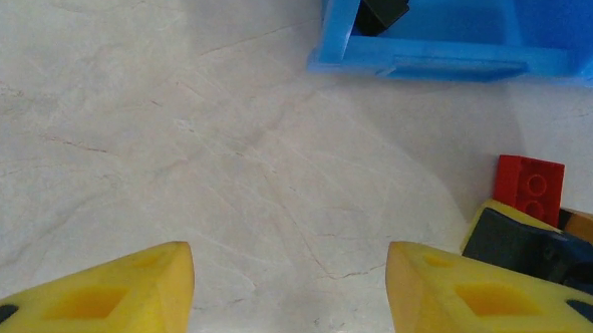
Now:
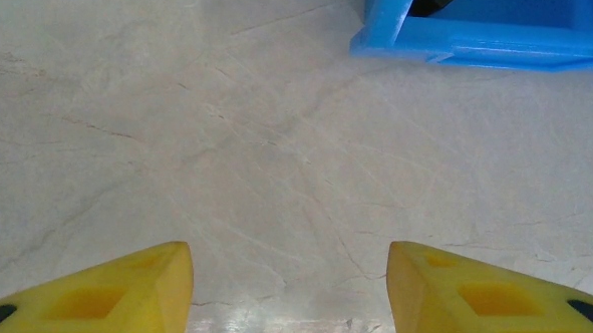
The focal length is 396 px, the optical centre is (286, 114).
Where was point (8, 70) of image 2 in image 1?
out of view
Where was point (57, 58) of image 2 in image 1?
[35, 79]
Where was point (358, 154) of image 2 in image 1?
[320, 162]
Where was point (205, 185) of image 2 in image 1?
[177, 195]
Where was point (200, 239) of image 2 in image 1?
hidden
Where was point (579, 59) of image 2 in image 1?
[504, 70]
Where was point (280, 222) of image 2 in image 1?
[249, 228]
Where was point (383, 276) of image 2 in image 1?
[347, 275]
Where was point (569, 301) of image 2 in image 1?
on the gripper
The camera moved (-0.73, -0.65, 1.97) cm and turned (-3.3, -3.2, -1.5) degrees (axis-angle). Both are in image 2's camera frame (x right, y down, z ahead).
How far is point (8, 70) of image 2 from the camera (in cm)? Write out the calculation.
In image 1: out of view, so can't triangulate
Depth ≈ 21.4 cm
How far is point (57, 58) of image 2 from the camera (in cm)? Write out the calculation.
In image 1: (35, 79)
Lens distortion: small
Corrected for the turn = (35, 79) rotated by (3.3, 3.2, 1.5) degrees = (65, 51)
Disparity in x = 65 - 57 = 8 px, too small to triangulate
Depth ≈ 21.6 cm
